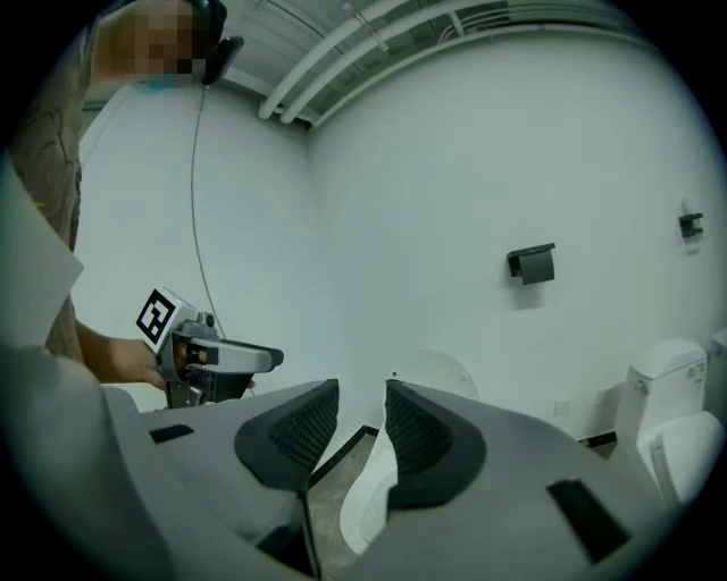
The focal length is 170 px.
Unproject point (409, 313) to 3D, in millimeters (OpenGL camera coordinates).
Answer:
(242, -129, -890)

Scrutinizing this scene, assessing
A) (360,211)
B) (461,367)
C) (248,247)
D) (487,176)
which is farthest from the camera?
(360,211)

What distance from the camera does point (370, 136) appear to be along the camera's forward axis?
0.925 metres

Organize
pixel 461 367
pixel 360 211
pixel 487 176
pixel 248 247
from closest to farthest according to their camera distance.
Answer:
pixel 461 367, pixel 487 176, pixel 248 247, pixel 360 211

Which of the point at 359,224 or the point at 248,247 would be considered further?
the point at 359,224

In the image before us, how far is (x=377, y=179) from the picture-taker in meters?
0.930

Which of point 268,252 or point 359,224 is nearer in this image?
point 268,252

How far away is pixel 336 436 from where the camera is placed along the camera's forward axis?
0.969 meters

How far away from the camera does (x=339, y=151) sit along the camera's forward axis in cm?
107.9

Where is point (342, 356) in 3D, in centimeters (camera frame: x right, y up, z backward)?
(-15.2, -47.9, -116.3)

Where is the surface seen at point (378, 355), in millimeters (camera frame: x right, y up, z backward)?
(91, -409, -1014)

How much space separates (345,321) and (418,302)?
518 millimetres

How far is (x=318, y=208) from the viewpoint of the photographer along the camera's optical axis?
48.01 inches

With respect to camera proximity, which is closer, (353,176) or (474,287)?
(474,287)

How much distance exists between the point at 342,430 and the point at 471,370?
0.965m

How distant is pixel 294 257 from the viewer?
1.016 metres

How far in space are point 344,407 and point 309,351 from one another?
20.56 inches

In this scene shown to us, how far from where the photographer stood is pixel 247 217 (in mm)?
805

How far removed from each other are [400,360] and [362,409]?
82.1 cm

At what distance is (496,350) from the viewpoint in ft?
2.127

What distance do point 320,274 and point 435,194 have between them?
849 mm

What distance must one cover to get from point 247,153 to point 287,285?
93.0cm

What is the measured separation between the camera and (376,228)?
0.962m
